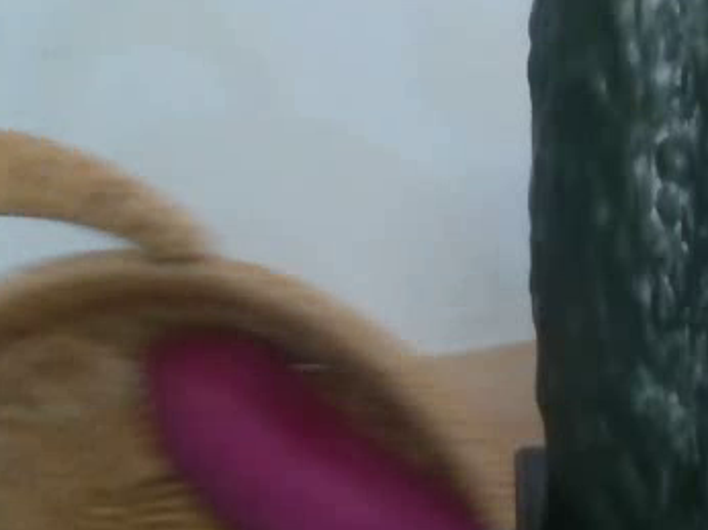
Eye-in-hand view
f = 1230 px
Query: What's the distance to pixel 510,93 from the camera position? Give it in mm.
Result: The estimated depth of pixel 510,93 from the camera is 372 millimetres.
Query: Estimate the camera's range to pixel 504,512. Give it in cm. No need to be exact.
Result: Measured from the camera, pixel 504,512 is 29 centimetres away.
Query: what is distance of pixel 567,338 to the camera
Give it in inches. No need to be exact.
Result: The range from the camera to pixel 567,338 is 6 inches.
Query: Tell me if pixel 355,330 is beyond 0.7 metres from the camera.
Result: No.
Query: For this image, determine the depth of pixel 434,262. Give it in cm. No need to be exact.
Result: Looking through the camera, pixel 434,262 is about 37 centimetres away.
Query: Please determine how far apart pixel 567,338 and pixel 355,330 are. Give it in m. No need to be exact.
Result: From pixel 567,338 to pixel 355,330 it is 0.16 metres.
